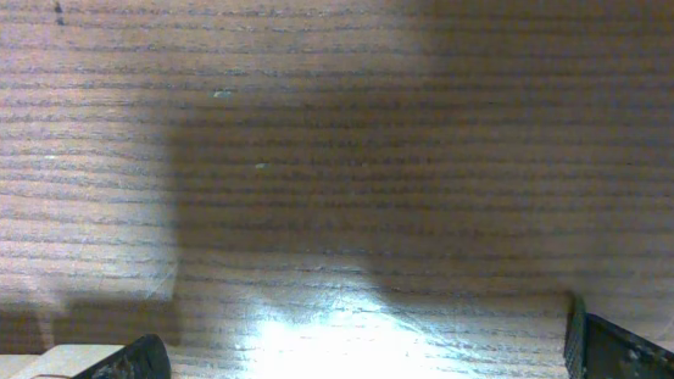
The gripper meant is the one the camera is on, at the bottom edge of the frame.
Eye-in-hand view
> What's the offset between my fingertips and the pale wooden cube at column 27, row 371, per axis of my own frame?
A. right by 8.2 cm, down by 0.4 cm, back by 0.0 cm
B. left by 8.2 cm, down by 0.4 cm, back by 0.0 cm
B.
